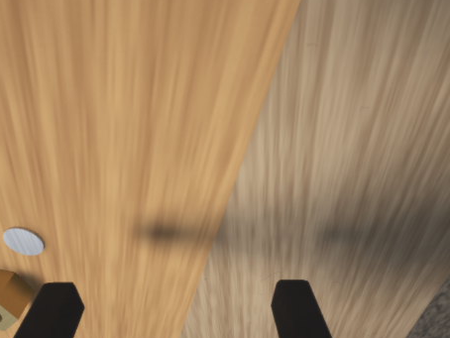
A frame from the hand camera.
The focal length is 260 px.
The gripper's remaining advance to be level with point (224, 164) is four centimetres.
The approach-axis offset between the TCP and the coin is four centimetres.
The lateral correction needed for the coin is to the left.
The lateral shift required before the jaws line up with point (11, 205) is nine centimetres left.
